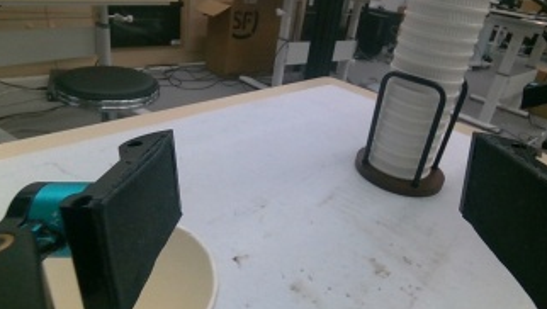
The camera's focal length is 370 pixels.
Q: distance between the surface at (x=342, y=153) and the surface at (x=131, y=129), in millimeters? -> approximately 268 mm
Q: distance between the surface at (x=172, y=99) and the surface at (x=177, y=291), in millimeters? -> approximately 2185 mm
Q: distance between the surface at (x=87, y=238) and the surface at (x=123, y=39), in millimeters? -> approximately 2795 mm
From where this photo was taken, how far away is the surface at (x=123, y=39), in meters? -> approximately 2.550 m
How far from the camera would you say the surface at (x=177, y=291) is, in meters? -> approximately 0.174 m
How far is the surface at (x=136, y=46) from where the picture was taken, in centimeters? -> approximately 263.5 cm
